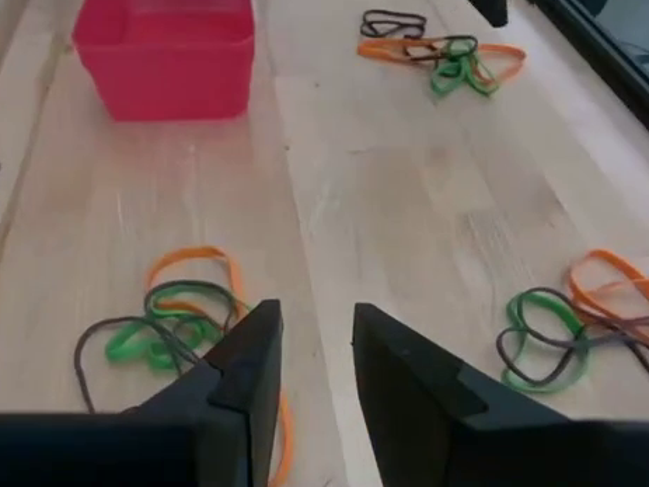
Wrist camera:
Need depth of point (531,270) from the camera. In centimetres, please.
about 30.2 cm
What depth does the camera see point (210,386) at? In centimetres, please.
about 6.4 cm
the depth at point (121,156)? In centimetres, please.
about 32.4 cm
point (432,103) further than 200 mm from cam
yes
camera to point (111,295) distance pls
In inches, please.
about 10.1 in
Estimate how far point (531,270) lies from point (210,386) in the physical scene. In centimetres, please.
about 27.9 cm
